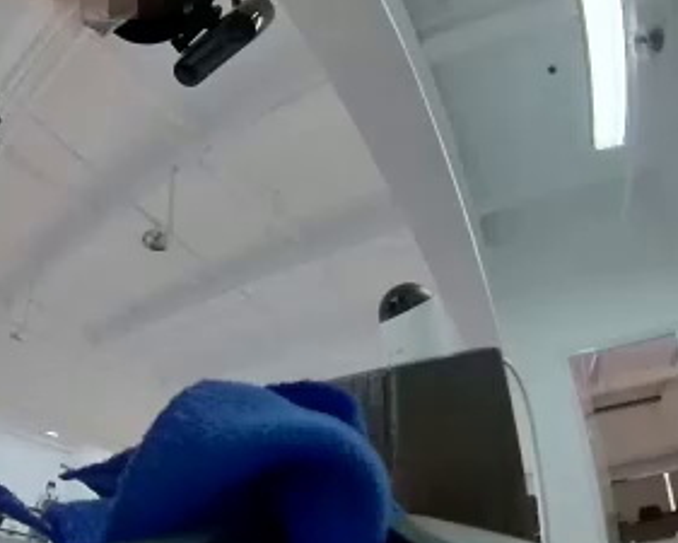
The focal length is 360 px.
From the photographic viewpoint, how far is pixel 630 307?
2504 mm

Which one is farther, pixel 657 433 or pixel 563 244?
pixel 657 433

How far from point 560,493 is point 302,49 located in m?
3.49

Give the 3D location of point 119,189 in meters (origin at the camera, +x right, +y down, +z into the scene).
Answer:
(-1.952, -0.787, 3.000)

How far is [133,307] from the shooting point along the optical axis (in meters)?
4.20

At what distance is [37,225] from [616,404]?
26.282 feet

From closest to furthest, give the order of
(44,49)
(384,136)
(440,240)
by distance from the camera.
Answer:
(384,136), (440,240), (44,49)

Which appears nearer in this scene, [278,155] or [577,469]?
[577,469]

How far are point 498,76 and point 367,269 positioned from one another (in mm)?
2104

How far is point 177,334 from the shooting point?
4.64 m

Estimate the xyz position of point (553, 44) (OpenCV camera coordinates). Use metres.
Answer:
(1.498, -1.663, 2.234)

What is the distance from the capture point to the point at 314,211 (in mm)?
3311

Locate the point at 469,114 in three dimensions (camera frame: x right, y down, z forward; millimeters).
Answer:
(1012, -1257, 2743)

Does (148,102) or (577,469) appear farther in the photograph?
(148,102)

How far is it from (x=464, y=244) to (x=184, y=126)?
2.32 m

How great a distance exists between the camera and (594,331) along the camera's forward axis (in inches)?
100.85

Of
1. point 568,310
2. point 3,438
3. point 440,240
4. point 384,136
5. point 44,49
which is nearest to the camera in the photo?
point 384,136

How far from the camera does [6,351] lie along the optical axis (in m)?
4.01

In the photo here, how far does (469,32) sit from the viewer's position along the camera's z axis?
214.8 centimetres

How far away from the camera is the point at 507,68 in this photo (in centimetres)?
242.3

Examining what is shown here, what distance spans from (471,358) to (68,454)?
22.044ft

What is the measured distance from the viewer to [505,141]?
2891 millimetres

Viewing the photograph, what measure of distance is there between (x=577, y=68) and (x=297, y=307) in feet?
11.51
